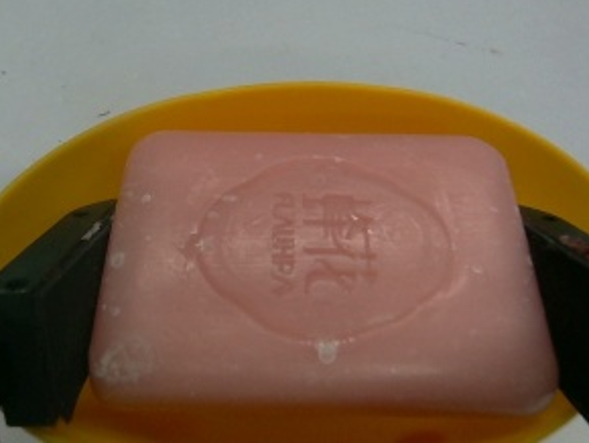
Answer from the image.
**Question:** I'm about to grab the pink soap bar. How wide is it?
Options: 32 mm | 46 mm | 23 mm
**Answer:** 46 mm

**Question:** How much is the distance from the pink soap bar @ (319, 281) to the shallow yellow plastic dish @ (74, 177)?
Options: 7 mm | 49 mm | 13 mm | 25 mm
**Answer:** 49 mm

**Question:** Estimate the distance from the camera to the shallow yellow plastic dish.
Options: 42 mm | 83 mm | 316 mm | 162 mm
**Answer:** 83 mm

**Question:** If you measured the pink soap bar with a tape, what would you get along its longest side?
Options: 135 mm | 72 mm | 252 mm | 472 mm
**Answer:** 72 mm

